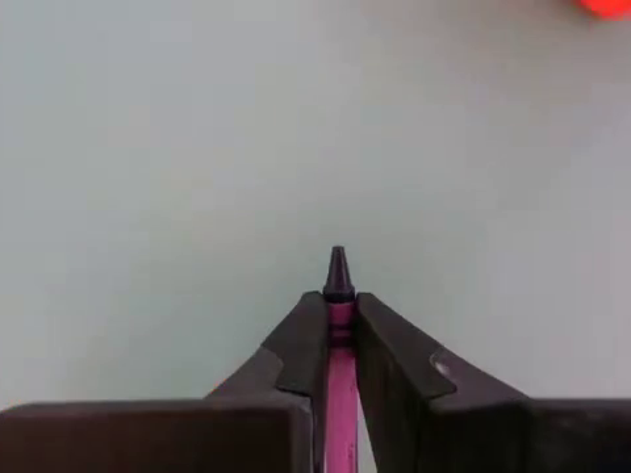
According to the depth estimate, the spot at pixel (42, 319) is 14.3 centimetres from the camera.
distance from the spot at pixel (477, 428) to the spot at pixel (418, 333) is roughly 3.9 centimetres
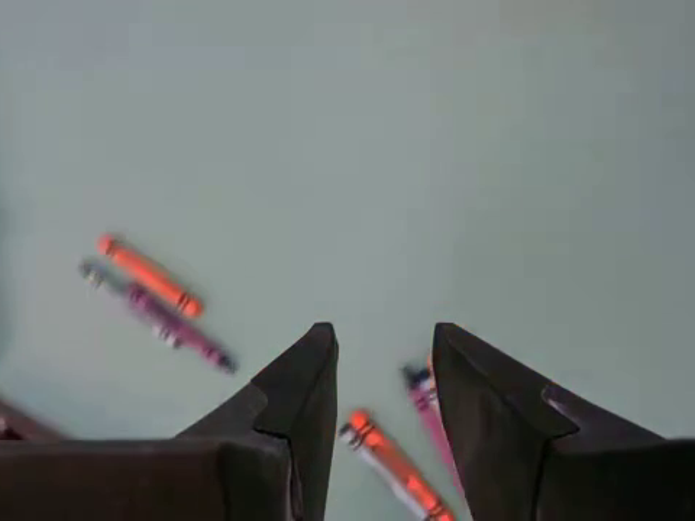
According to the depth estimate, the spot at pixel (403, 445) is 28.4 centimetres from the camera.
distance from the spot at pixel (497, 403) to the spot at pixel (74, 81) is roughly 35.3 centimetres
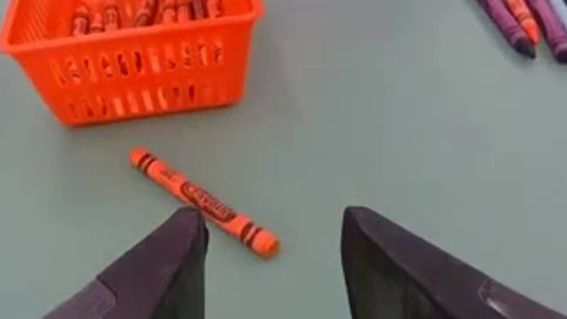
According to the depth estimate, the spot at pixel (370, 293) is 9.3 centimetres from the camera.
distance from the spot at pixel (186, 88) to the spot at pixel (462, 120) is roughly 15.9 centimetres
